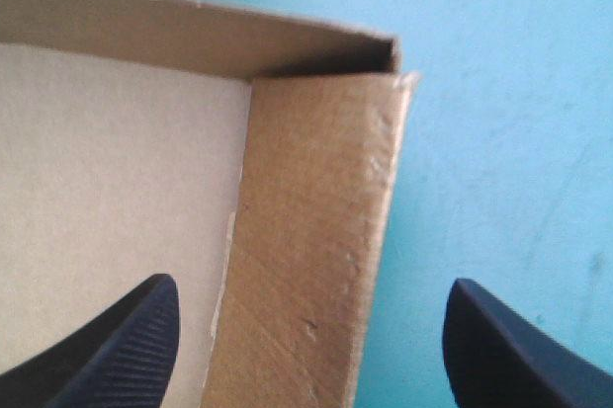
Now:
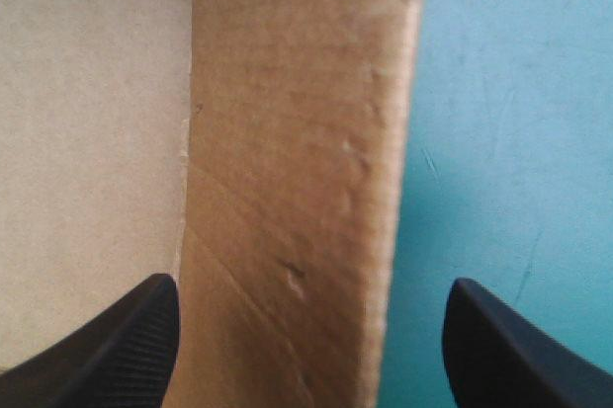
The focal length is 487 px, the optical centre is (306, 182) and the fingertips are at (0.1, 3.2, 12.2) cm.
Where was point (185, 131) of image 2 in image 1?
[231, 221]
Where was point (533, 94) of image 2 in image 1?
[473, 207]
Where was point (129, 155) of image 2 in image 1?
[177, 232]
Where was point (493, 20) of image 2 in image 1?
[448, 152]
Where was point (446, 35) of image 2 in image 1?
[414, 160]
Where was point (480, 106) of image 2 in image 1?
[435, 213]
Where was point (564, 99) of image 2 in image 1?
[494, 213]
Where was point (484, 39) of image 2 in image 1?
[441, 165]
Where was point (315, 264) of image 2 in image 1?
[325, 321]
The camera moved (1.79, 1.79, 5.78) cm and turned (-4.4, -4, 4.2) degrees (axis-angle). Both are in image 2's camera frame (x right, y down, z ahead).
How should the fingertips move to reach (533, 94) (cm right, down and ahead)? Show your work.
In image 1: (473, 207)
Lens distortion: small
Without the rotation = (473, 207) rotated by (4.4, 4, -4.2) degrees = (512, 156)
Disparity in y = 156 − 94 = 62 px
Pixels from centre = 156 − 182 = -26 px
Depth = (focal length × move down − pixels from centre × move ahead) ÷ disparity = (487 × 1.79 − (-26) × 5.78) ÷ 62 = (871.73 − (-150.28)) ÷ 62 = 1022.01 ÷ 62 = 16.5 cm
Right of the camera = (x − centre x) × depth ÷ focal length = (533 − 306) × 16.5 ÷ 487 = 7.7 cm
Down from the camera = (y − centre y) × depth ÷ focal length = (94 − 182) × 16.5 ÷ 487 = -3.0 cm
From the fingertips = (right, down, depth) − fingertips = (7.7, -3.0, 16.5) − (0.1, 3.2, 12.2) = (7.6, -6.2, 4.3) cm
Would closing now pinch that exact spot? no
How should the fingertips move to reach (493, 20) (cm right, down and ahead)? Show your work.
In image 1: (448, 152)
Lens distortion: small
Without the rotation = (448, 152) rotated by (4.4, 4, -4.2) degrees = (483, 101)
Disparity in y = 101 − 20 = 81 px
Pixels from centre = 101 − 182 = -81 px
Depth = (focal length × move down − pixels from centre × move ahead) ÷ disparity = (487 × 1.79 − (-81) × 5.78) ÷ 81 = (871.73 − (-468.18)) ÷ 81 = 1339.91 ÷ 81 = 16.5 cm
Right of the camera = (x − centre x) × depth ÷ focal length = (493 − 306) × 16.5 ÷ 487 = 6.3 cm
Down from the camera = (y − centre y) × depth ÷ focal length = (20 − 182) × 16.5 ÷ 487 = -5.5 cm
From the fingertips = (right, down, depth) − fingertips = (6.3, -5.5, 16.5) − (0.1, 3.2, 12.2) = (6.2, -8.7, 4.3) cm
Would closing now pinch that exact spot? no
